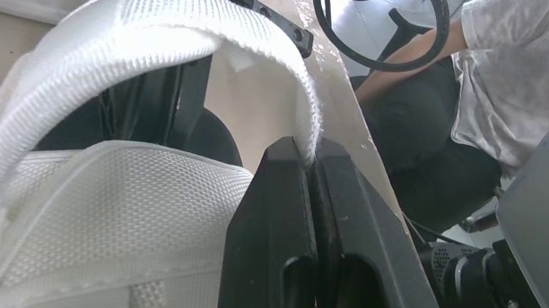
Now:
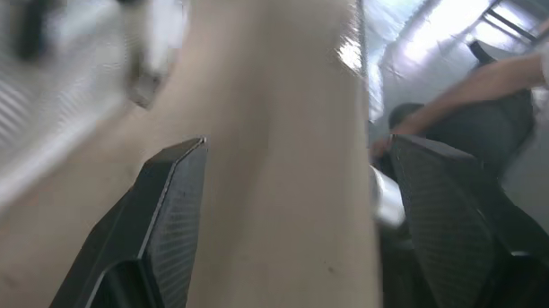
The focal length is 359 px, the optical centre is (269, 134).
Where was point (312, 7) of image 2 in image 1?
hidden
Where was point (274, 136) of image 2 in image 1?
hidden
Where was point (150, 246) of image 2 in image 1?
on the gripper
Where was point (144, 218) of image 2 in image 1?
on the gripper
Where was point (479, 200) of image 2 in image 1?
on the gripper
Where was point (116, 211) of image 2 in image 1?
on the gripper
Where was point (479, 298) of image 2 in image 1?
on the gripper
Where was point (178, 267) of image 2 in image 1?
on the gripper
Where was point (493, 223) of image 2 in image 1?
on the gripper
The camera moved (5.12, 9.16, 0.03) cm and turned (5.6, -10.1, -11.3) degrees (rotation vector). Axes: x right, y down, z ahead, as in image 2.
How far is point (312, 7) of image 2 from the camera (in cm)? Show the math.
In image 1: hidden, so can't triangulate
Depth: about 27.9 cm
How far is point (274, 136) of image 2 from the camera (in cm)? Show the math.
In image 1: hidden, so can't triangulate
Depth: about 17.7 cm
